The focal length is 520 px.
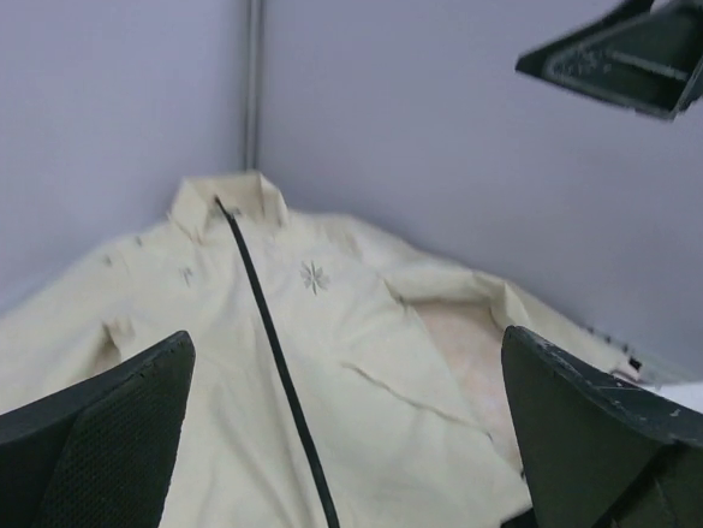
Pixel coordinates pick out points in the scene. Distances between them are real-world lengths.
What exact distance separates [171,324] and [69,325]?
13.4 cm

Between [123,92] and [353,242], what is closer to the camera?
[123,92]

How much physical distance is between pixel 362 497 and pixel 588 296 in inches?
20.68

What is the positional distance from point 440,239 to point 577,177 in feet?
0.89

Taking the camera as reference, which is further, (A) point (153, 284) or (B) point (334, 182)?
(B) point (334, 182)

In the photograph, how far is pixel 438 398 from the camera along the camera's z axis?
0.71 metres

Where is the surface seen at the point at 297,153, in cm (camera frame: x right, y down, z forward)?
(-10.9, -22.3, 105.2)

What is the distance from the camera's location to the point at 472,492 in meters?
0.61

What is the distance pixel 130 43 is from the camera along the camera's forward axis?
29.72 inches

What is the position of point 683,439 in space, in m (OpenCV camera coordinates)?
(0.047, 0.025, 0.073)

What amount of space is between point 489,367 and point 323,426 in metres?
0.28

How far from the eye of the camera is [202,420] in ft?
2.07

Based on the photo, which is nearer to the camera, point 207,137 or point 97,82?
point 97,82

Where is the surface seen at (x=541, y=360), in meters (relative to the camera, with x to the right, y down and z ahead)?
(0.043, 0.022, 0.118)

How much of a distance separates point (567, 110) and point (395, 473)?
1.813ft

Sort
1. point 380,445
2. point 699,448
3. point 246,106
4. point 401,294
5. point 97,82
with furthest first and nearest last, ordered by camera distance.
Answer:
1. point 246,106
2. point 401,294
3. point 97,82
4. point 380,445
5. point 699,448

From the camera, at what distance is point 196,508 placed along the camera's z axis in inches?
21.77

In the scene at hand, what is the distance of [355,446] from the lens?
63.6 centimetres

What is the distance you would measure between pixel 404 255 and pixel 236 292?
319 mm

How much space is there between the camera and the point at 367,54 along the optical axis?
867 mm

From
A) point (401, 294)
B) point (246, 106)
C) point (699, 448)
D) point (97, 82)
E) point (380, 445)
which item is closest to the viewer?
point (699, 448)

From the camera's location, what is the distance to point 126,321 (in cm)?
70.0

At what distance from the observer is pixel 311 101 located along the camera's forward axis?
0.97 meters
